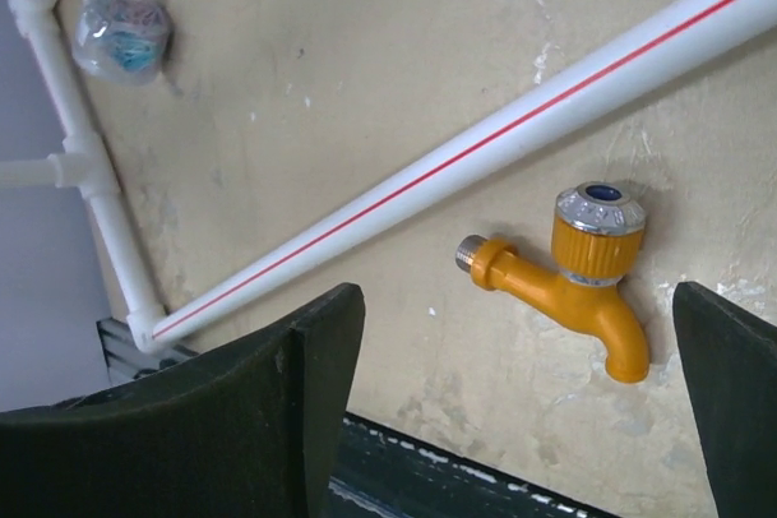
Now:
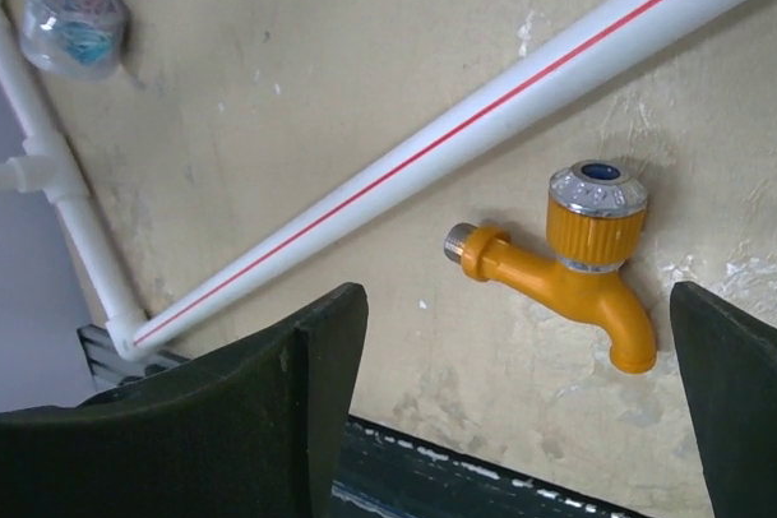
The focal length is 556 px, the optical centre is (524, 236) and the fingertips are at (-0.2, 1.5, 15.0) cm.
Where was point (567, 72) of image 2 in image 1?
[577, 100]
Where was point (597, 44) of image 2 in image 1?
[606, 76]
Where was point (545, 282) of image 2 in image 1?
[548, 294]
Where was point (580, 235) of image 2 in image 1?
[582, 250]
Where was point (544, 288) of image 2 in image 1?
[547, 300]
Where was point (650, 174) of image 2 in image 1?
[649, 197]
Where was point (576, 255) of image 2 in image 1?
[577, 269]
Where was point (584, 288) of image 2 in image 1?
[585, 301]
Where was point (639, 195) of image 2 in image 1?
[638, 216]
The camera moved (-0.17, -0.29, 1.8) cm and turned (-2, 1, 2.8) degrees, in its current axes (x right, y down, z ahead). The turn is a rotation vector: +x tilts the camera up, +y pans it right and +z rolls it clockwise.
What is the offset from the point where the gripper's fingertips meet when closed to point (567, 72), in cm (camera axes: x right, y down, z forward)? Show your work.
Same point in image 1: (577, 100)
Lens distortion: small
With the camera's turn undone = (577, 100) rotated by (2, -1, -2.8) degrees = (560, 77)
Parallax in x = 560 − 567 = -7 px, too small to triangulate
Depth by eye ≈ 20.6 cm
Right of the camera = (x − centre x) × depth / focal length = (567 − 524) × 20.6 / 556 = 1.6 cm
Down from the camera = (y − centre y) × depth / focal length = (72 − 236) × 20.6 / 556 = -6.1 cm
Offset = (right, down, depth) − fingertips = (1.6, -6.1, 20.6) − (-0.2, 1.5, 15.0) = (1.8, -7.6, 5.6) cm
Is that point where the fingertips would close? no
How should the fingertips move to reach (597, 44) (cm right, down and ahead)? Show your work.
Same point in image 1: (606, 76)
Lens distortion: small
With the camera's turn undone = (606, 76) rotated by (2, -1, -2.8) degrees = (588, 52)
Parallax in x = 588 − 597 = -9 px, too small to triangulate
Depth by eye ≈ 19.6 cm
Right of the camera = (x − centre x) × depth / focal length = (597 − 524) × 19.6 / 556 = 2.6 cm
Down from the camera = (y − centre y) × depth / focal length = (44 − 236) × 19.6 / 556 = -6.8 cm
Offset = (right, down, depth) − fingertips = (2.6, -6.8, 19.6) − (-0.2, 1.5, 15.0) = (2.8, -8.3, 4.6) cm
Is that point where the fingertips would close? no
